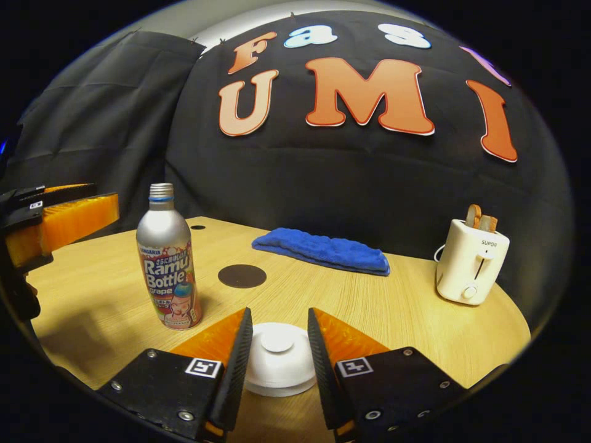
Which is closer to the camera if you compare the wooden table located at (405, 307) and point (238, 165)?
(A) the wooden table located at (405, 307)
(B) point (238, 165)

A

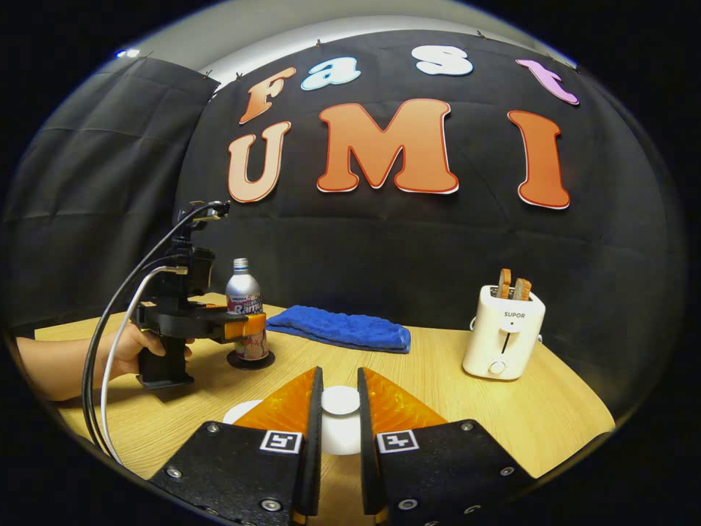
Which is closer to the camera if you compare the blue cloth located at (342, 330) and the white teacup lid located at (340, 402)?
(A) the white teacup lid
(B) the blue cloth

A

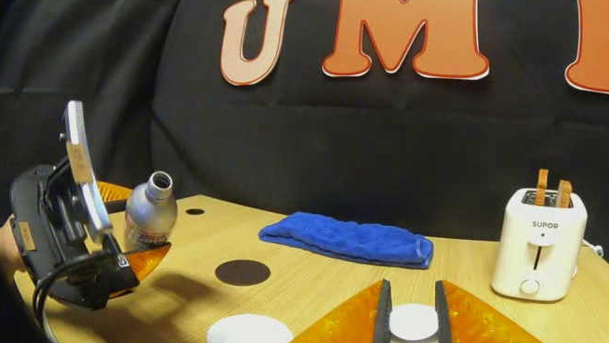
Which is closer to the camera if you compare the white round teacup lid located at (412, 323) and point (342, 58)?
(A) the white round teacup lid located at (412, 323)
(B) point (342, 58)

A

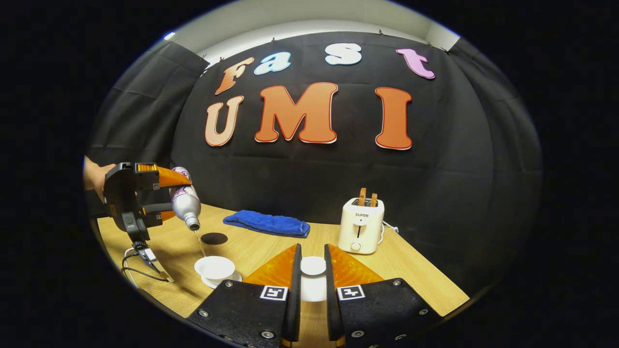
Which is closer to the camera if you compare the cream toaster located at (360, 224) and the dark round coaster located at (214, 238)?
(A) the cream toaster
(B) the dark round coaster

A

